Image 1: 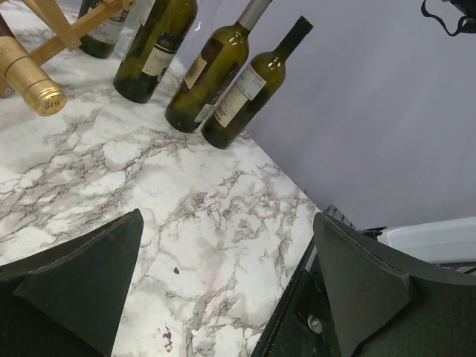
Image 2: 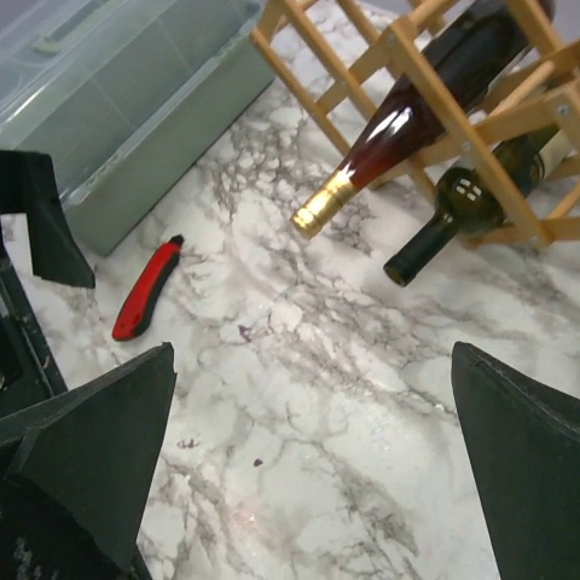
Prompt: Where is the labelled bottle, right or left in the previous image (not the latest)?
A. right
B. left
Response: B. left

